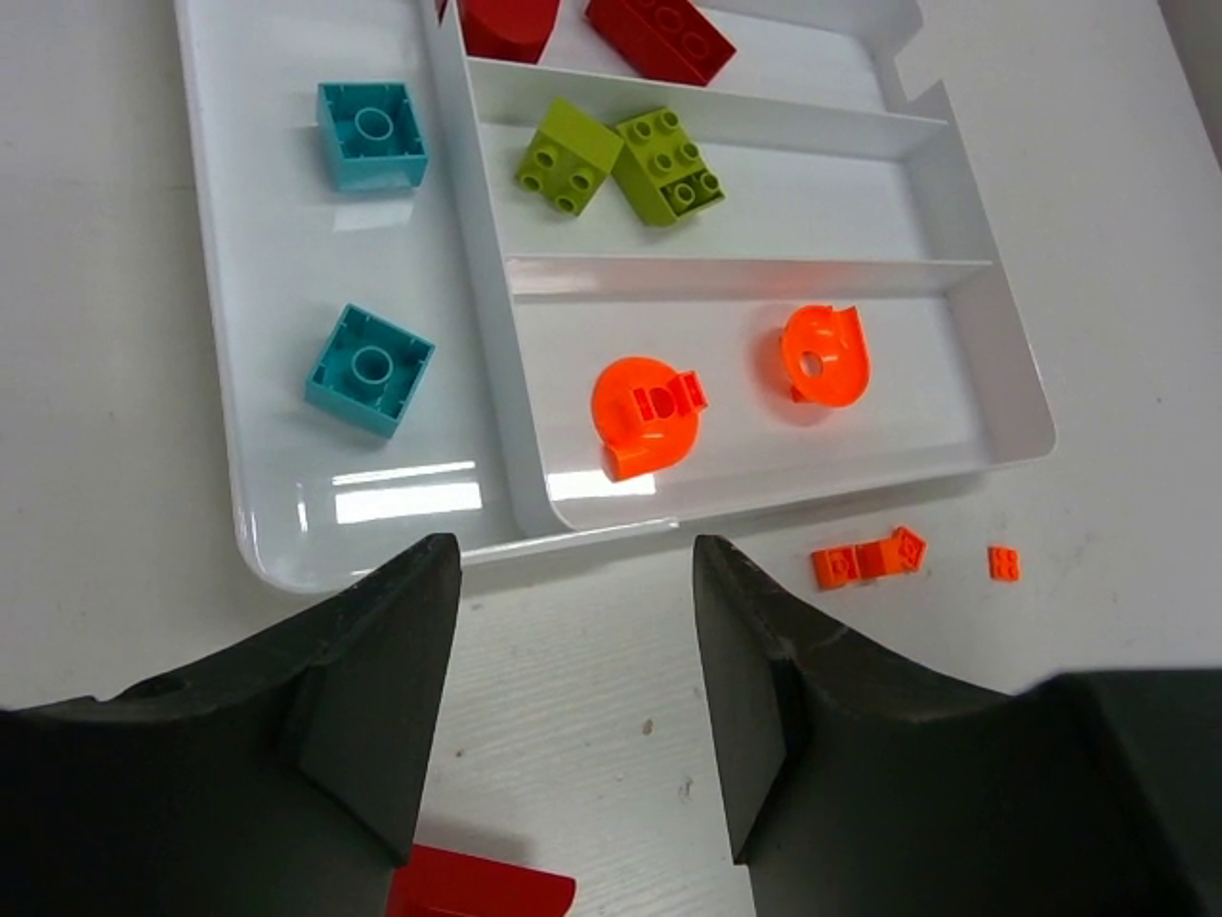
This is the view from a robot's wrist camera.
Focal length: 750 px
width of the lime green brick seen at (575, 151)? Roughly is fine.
~3 cm
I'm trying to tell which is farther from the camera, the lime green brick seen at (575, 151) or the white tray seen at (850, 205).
The white tray
